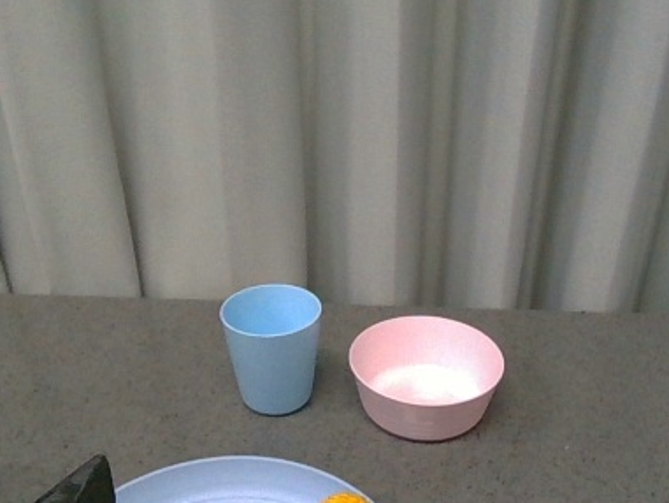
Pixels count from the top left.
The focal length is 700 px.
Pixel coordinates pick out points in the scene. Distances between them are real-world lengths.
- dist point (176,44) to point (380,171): 8.2 inches
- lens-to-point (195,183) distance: 26.4 inches
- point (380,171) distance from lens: 25.8 inches
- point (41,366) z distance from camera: 24.2 inches
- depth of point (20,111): 24.8 inches
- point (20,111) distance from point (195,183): 6.5 inches
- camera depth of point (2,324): 26.8 inches
